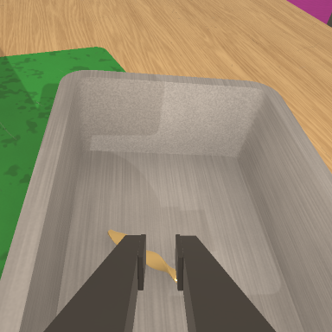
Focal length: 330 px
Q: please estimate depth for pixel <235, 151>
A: I'd estimate 196 millimetres.
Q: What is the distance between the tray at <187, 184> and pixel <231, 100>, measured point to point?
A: Just about 50 millimetres.
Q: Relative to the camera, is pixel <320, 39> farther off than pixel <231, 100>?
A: Yep
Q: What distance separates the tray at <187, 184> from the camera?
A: Maybe 177 millimetres.
